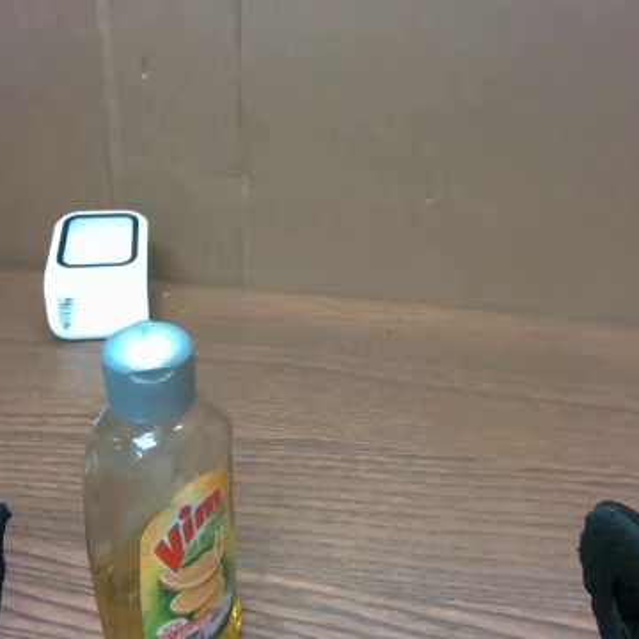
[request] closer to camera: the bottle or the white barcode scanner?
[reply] bottle
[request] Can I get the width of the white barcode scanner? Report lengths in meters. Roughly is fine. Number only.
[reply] 0.09
